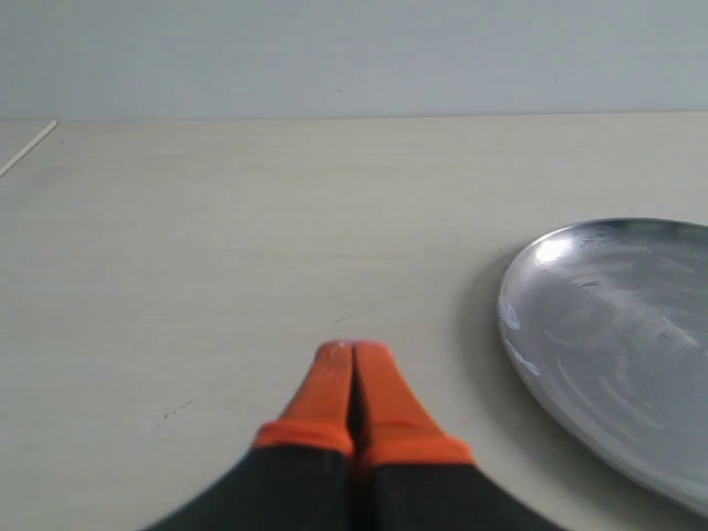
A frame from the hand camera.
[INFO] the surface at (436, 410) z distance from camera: 32 centimeters
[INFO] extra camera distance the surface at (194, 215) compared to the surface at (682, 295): 11 centimeters
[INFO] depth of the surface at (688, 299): 38 centimeters
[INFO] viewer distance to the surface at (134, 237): 47 centimeters
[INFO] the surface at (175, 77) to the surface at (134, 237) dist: 26 centimeters
